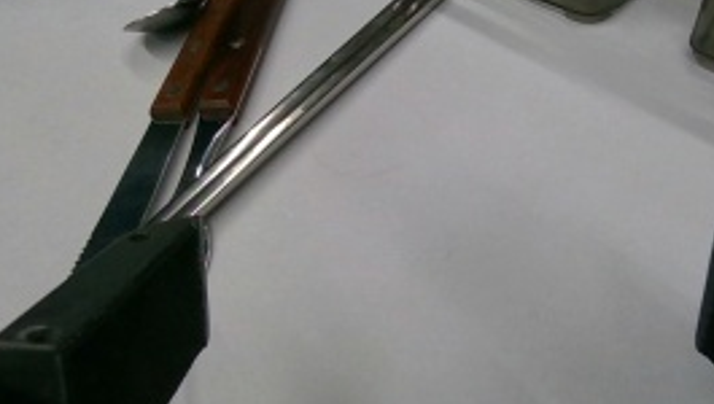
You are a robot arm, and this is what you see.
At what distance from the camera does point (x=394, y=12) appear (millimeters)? Approximately 237 millimeters.
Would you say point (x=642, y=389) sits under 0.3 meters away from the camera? Yes.
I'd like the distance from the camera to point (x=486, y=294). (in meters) Approximately 0.151 meters.
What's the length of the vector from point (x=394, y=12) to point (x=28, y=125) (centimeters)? Approximately 15.1 centimeters.
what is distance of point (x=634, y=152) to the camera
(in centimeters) Approximately 17.4 centimeters.
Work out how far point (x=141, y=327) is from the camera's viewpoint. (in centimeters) Approximately 7.1 centimeters.
